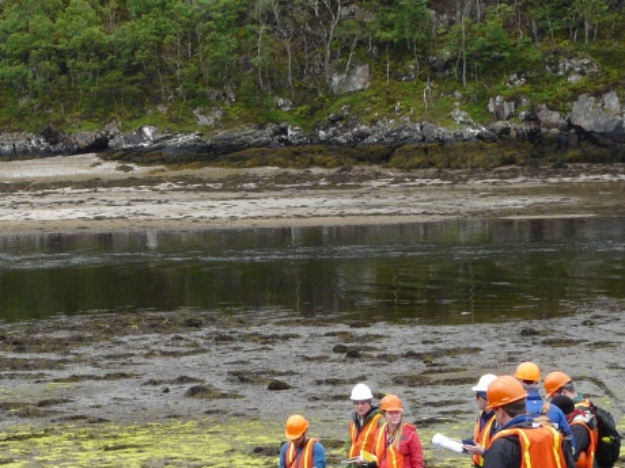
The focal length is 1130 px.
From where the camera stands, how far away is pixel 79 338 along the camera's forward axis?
31.4 meters

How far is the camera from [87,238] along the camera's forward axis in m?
52.3

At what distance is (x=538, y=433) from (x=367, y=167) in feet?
231

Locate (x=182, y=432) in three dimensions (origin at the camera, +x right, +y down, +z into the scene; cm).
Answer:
(-254, 389, 2219)

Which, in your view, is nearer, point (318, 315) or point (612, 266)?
point (318, 315)

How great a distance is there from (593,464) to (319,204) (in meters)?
49.6

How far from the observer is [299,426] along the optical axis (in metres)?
13.3

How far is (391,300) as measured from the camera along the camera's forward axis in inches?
1422

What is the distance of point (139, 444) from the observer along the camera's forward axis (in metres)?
21.4

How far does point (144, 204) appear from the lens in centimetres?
6354

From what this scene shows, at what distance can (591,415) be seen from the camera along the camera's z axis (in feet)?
41.1

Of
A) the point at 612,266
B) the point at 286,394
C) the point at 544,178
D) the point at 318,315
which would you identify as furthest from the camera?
the point at 544,178

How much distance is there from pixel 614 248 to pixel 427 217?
1264 centimetres

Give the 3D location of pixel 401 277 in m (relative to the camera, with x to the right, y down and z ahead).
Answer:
(3.03, 1.50, 40.21)

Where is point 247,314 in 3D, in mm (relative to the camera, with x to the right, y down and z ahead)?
(-1968, 2430, 34467)

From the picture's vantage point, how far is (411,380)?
25916mm

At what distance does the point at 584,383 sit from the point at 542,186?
1732 inches

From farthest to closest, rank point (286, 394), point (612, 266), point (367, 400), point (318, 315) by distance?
point (612, 266) → point (318, 315) → point (286, 394) → point (367, 400)

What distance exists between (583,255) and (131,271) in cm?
1697

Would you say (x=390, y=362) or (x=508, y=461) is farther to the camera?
(x=390, y=362)

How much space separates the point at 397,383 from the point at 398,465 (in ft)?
41.8

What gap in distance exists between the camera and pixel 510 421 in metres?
8.61
